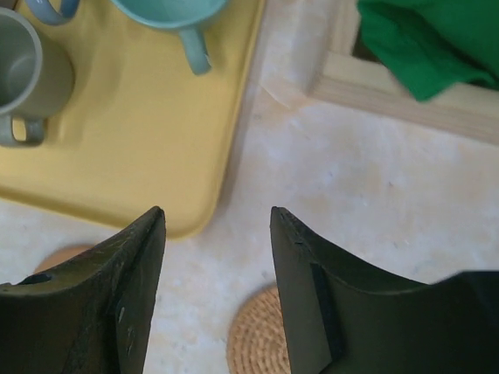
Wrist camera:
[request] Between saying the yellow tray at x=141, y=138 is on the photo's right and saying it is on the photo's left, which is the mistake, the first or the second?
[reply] the first
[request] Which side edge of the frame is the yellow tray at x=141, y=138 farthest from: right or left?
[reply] right
